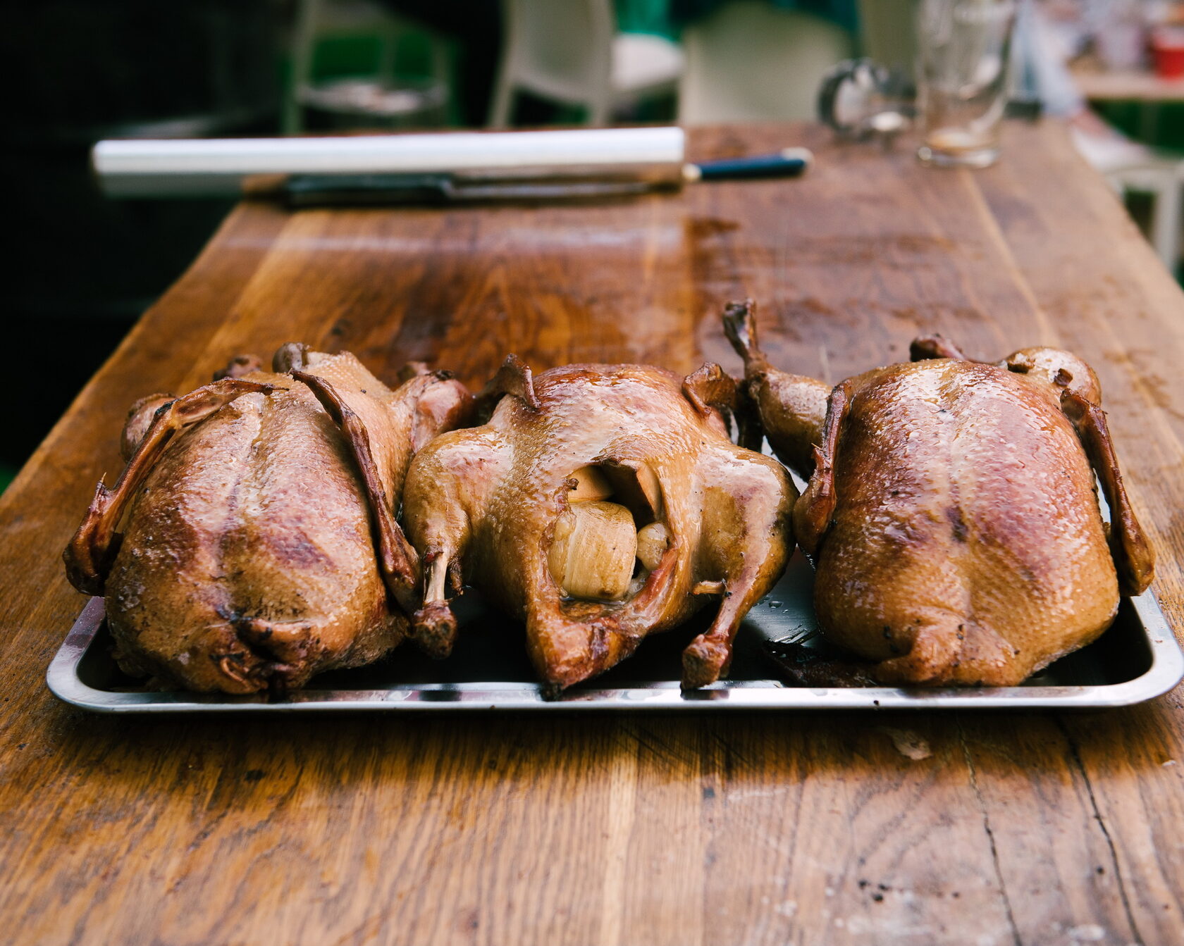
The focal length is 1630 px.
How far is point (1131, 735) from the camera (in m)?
0.617
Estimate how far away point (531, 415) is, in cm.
68.3
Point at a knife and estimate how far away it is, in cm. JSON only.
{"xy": [520, 186], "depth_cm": 121.3}
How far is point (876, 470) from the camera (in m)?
0.653
